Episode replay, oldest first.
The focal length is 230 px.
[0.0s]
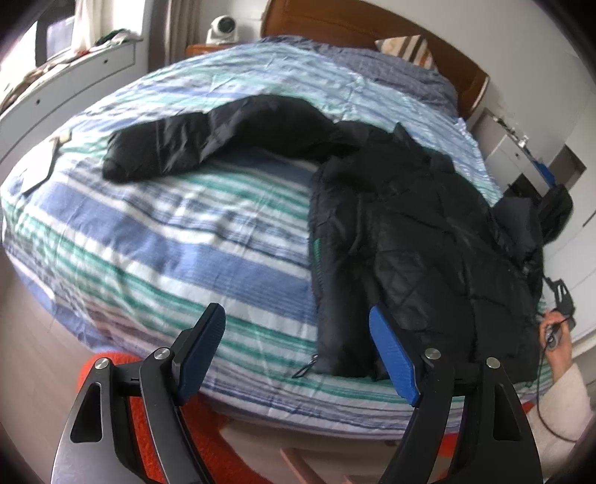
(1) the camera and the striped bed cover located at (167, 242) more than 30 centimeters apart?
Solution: nope
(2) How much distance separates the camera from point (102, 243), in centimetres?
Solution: ~18.3 centimeters
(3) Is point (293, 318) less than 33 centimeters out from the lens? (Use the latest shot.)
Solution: yep
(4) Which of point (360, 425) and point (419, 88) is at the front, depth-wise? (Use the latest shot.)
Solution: point (360, 425)
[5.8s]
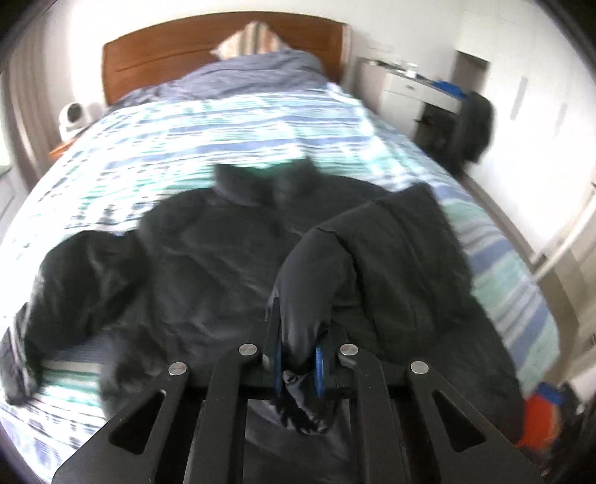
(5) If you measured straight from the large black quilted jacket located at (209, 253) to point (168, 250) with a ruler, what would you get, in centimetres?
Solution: ~6.0 centimeters
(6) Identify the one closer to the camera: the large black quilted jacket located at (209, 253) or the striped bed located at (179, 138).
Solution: the large black quilted jacket
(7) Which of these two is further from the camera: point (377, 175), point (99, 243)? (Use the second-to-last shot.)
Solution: point (377, 175)
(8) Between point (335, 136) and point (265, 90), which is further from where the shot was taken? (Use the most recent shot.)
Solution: point (265, 90)
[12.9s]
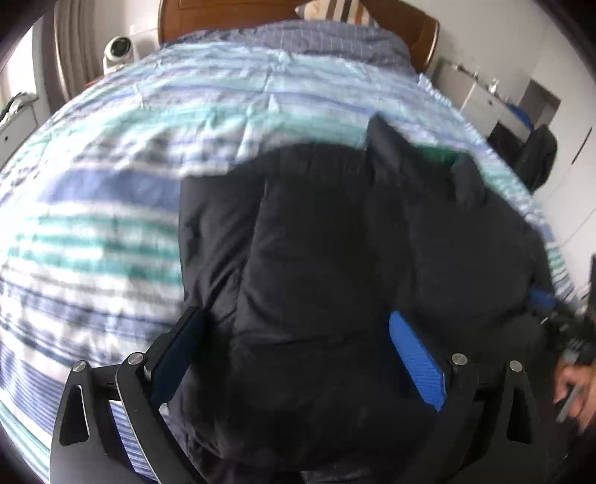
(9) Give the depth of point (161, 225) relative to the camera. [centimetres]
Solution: ~15.7 centimeters
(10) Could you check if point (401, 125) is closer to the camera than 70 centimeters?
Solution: yep
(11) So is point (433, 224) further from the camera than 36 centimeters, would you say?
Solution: nope
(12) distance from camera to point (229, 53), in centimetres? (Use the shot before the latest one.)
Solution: ~101.7 centimeters
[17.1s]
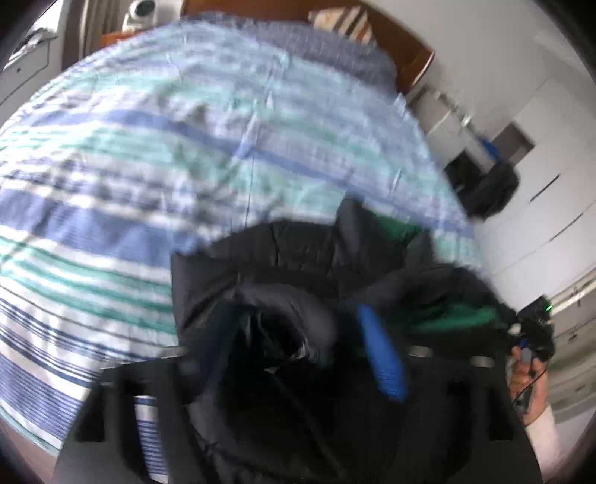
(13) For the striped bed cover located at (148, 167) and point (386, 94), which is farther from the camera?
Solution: point (386, 94)
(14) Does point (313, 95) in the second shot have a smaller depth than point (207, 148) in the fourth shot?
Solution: nope
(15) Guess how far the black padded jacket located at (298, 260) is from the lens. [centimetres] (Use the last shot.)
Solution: ~26.0 centimeters
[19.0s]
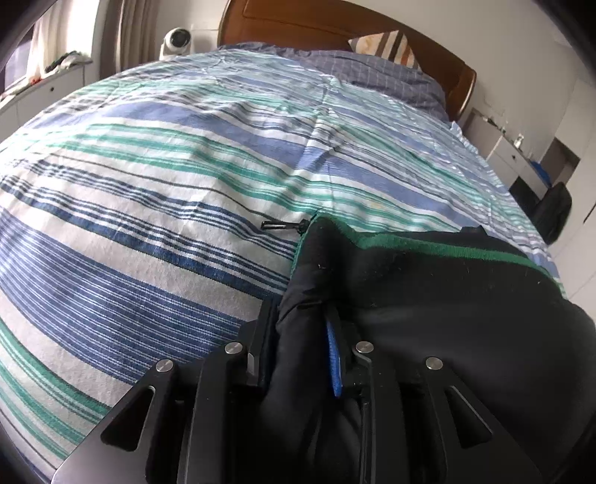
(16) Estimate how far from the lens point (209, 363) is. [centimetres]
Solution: ~6.8 centimeters
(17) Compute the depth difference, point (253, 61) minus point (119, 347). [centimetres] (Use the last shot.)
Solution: ~59.7 centimeters
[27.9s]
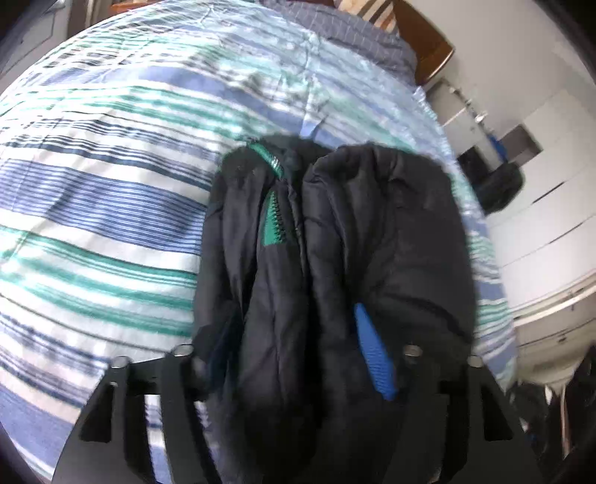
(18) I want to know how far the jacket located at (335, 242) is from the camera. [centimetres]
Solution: ~14.4 centimeters
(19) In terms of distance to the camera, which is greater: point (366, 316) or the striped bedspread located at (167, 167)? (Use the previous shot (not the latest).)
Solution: the striped bedspread located at (167, 167)
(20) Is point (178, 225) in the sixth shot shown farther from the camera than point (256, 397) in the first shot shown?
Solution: nope
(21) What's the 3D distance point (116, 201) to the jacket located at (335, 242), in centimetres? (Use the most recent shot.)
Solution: ~19.2 centimeters
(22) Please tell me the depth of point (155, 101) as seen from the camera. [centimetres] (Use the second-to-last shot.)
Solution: ~22.2 centimeters
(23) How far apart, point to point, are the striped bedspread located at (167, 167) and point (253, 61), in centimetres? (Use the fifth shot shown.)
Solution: ~84.0 centimeters
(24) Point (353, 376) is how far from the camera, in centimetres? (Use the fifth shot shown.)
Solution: ~6.6 centimeters
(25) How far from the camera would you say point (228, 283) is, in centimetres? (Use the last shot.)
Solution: ~14.6 centimeters
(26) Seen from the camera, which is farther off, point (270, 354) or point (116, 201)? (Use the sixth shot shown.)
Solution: point (116, 201)
